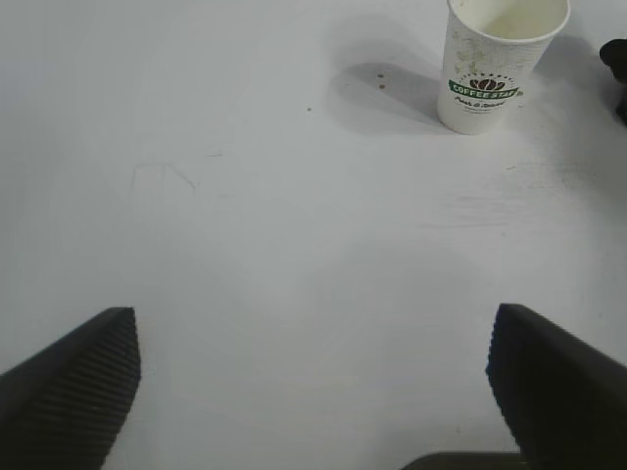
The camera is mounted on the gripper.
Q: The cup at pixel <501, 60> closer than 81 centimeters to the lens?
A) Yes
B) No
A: A)
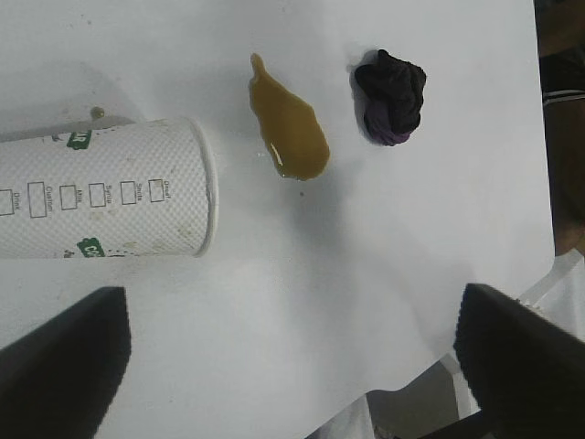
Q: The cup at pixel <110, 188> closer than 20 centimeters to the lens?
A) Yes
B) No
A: B)
